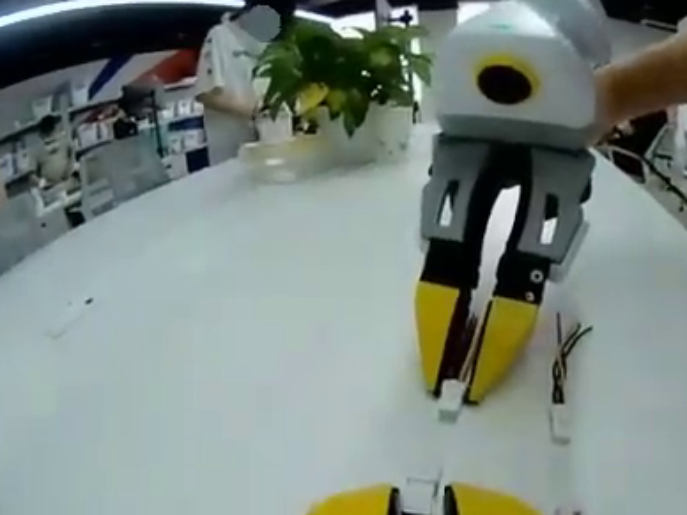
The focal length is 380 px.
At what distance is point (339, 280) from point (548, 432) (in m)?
0.186

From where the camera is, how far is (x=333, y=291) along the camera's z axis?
26.5cm

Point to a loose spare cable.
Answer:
(560,386)

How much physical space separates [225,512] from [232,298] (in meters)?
0.180

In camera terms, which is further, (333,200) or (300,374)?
(333,200)

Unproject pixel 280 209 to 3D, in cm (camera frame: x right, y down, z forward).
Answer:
(-8.6, -6.5, 49.7)

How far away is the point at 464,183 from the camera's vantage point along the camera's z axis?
0.567 ft

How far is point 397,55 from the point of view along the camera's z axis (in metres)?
0.625

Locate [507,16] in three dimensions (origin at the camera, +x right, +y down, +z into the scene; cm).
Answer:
(6.0, -10.5, 12.3)

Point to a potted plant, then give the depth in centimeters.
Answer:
[333,68], 63.8 centimeters

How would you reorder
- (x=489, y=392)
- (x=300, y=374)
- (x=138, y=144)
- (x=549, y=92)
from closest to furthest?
(x=549, y=92) < (x=489, y=392) < (x=300, y=374) < (x=138, y=144)

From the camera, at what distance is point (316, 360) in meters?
0.195

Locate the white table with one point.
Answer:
(130, 404)

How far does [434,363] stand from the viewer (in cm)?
15.5

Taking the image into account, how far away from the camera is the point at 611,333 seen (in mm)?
171

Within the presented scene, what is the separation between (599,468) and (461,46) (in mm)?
177

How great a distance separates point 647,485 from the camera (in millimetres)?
84

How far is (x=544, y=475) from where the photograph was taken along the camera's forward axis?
0.105 m

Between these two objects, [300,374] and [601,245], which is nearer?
[300,374]

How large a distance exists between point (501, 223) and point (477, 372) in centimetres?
24.4
